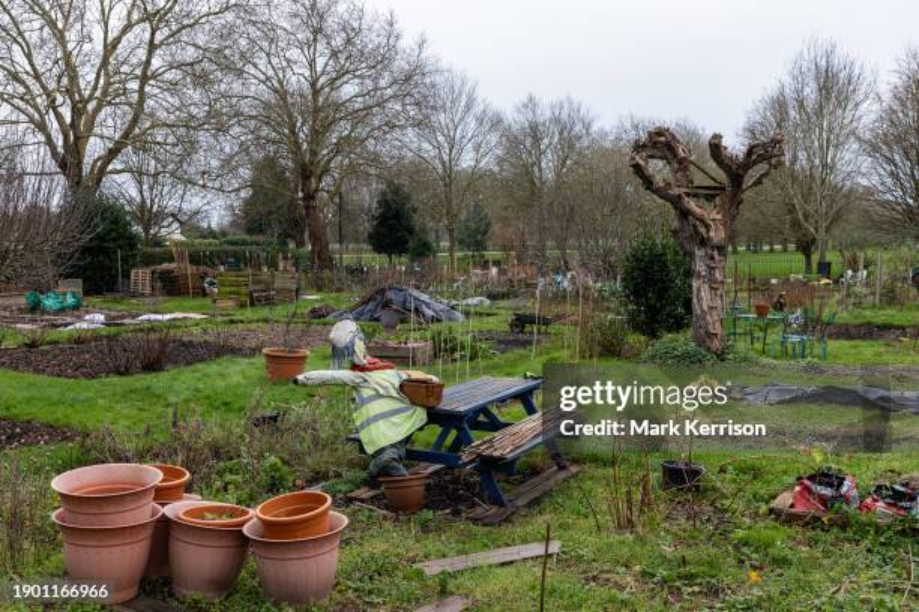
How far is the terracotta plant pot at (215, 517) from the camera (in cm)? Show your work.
Endpoints: (180, 511), (249, 519)
True size ≈ 34.9 cm
Apparent size = sqrt((249 - 180)^2 + (519 - 511)^2) = 69 px
Focal length ≈ 770 px
Distance from the camera = focal length * true size / apparent size = 770 * 34.9 / 69 = 389.5 cm
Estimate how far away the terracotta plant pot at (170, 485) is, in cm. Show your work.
Endpoints: (166, 463), (166, 503)
True size ≈ 21.5 cm
Apparent size = 503 - 463 = 40 px
Distance from the camera = focal length * true size / apparent size = 770 * 21.5 / 40 = 413.9 cm
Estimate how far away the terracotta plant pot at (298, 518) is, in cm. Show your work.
Endpoints: (255, 518), (332, 508)
True size ≈ 37.0 cm
Apparent size = sqrt((332 - 255)^2 + (518 - 508)^2) = 78 px
Distance from the camera = focal length * true size / apparent size = 770 * 37.0 / 78 = 365.3 cm
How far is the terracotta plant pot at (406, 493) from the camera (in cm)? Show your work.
Endpoints: (379, 482), (427, 482)
True size ≈ 31.4 cm
Apparent size = 427 - 379 = 48 px
Distance from the camera = focal length * true size / apparent size = 770 * 31.4 / 48 = 503.7 cm
